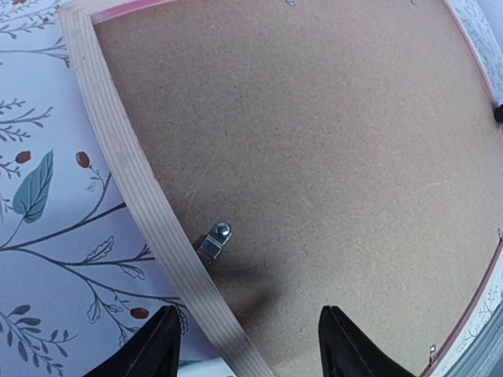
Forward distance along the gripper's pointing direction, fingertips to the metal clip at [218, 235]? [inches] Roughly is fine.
about 1 inch
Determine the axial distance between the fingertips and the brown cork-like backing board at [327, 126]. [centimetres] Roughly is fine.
about 7 centimetres
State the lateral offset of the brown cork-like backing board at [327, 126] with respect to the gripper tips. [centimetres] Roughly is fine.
4 centimetres to the right
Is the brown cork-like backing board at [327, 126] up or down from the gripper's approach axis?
up
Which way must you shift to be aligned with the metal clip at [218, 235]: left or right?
left
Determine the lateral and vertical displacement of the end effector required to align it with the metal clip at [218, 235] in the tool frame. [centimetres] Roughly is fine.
1 centimetre to the left, then 2 centimetres up
